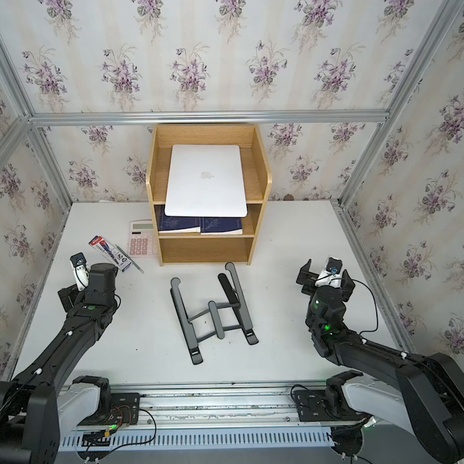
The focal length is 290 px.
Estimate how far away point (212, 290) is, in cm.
97.0
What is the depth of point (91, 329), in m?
0.574
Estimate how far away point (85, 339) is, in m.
0.559
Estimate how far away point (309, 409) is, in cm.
74.1
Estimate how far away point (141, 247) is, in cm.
105.7
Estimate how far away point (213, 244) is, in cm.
107.1
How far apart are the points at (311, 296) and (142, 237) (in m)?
0.619
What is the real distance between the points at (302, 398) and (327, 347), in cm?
20.5
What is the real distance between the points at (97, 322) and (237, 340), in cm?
44.4
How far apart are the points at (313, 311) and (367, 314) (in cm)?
12.8
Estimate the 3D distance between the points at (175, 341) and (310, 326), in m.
0.390
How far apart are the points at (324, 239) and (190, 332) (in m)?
0.636
